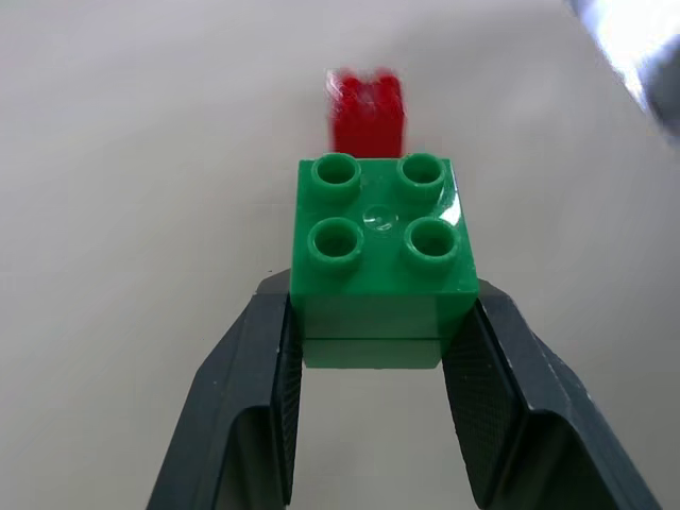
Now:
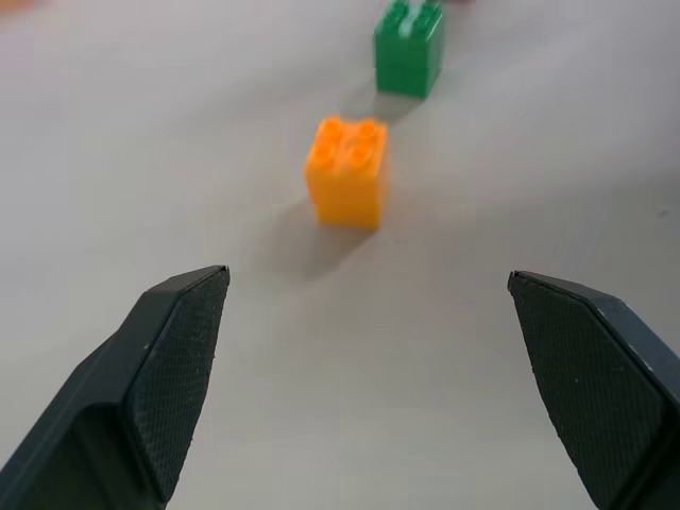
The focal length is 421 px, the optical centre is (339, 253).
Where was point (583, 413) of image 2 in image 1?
on the gripper
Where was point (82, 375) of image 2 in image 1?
on the gripper
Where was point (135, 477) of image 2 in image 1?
on the gripper
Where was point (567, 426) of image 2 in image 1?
on the gripper
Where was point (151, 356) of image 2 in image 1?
on the gripper
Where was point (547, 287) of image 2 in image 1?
on the gripper
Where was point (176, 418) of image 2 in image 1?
on the gripper
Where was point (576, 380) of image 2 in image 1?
on the gripper
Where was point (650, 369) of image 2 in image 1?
on the gripper
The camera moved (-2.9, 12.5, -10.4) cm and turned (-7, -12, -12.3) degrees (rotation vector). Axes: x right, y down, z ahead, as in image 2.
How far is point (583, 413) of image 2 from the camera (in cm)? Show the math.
Match in image 1: it moves with the camera, so can't triangulate
Estimated depth: about 7.4 cm
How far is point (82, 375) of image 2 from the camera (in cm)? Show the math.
Match in image 1: it moves with the camera, so can't triangulate
Estimated depth: about 6.0 cm
